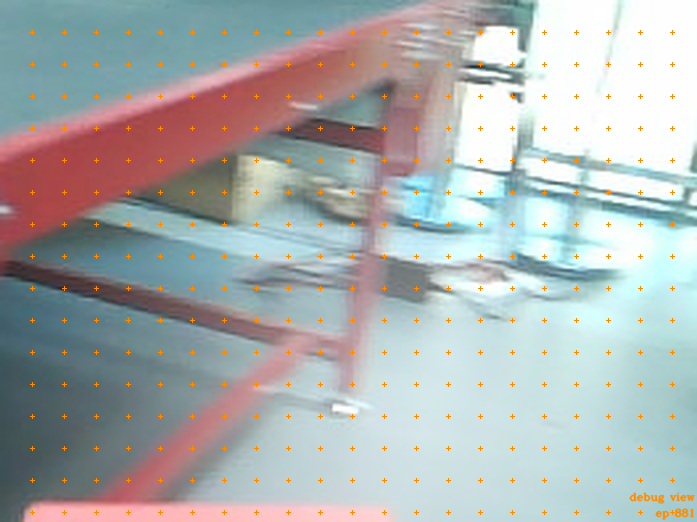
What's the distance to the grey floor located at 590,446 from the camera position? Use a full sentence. In camera coordinates, the grey floor located at 590,446 has a depth of 2.8 meters.
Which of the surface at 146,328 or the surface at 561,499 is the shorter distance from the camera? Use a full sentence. Weighing the surface at 146,328 against the surface at 561,499 for camera distance, the nearer is the surface at 561,499.
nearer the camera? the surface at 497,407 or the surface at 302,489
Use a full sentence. The surface at 497,407 and the surface at 302,489 differ in depth, and the closer of them is the surface at 302,489.
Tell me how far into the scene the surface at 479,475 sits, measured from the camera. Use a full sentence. Measured from the camera, the surface at 479,475 is 2.6 meters away.
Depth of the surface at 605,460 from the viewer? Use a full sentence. In this image, the depth of the surface at 605,460 is roughly 2.7 meters.
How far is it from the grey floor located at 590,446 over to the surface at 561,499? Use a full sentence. The 3D distance between the grey floor located at 590,446 and the surface at 561,499 comes to 0.3 meters.
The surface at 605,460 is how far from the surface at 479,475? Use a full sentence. Measured in 3D, the distance from the surface at 479,475 to the surface at 605,460 is 0.3 meters.
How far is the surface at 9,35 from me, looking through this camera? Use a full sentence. The camera sees the surface at 9,35 at a depth of 1.2 meters.
